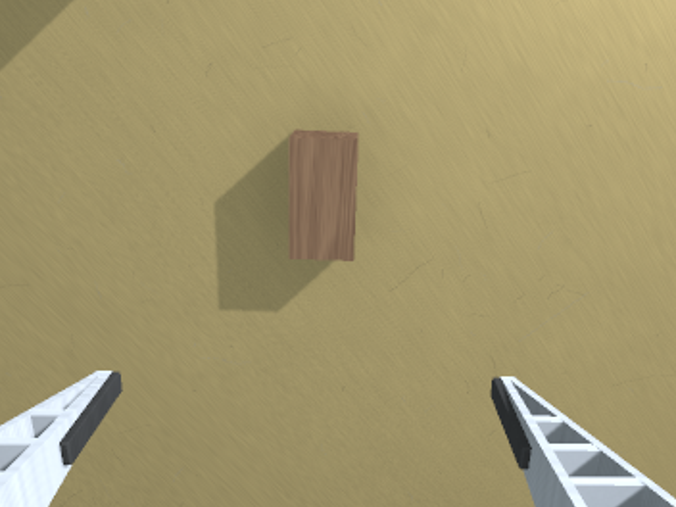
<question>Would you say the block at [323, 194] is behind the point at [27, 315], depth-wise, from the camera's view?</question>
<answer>No</answer>
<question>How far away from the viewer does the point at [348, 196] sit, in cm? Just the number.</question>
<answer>30.4</answer>
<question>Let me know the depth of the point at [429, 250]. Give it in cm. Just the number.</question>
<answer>34.6</answer>
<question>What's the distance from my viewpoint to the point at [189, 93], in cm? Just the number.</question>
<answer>31.7</answer>
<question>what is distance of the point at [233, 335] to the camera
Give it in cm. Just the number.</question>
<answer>36.9</answer>
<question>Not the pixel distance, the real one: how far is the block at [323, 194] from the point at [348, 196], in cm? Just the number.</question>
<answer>1.4</answer>
